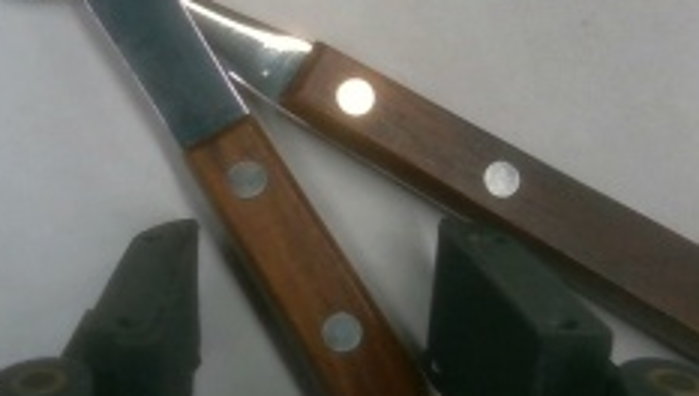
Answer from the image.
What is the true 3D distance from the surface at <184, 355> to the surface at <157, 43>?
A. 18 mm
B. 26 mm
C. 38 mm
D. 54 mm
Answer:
D. 54 mm
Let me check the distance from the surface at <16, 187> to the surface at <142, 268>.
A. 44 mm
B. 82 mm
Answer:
A. 44 mm
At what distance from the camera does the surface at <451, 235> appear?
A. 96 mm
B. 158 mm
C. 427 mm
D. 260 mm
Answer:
A. 96 mm
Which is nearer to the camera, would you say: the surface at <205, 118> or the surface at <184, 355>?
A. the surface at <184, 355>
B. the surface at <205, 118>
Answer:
A. the surface at <184, 355>
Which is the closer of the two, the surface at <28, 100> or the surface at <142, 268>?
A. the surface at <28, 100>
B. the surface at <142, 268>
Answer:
B. the surface at <142, 268>
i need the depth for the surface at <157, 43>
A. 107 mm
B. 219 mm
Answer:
A. 107 mm
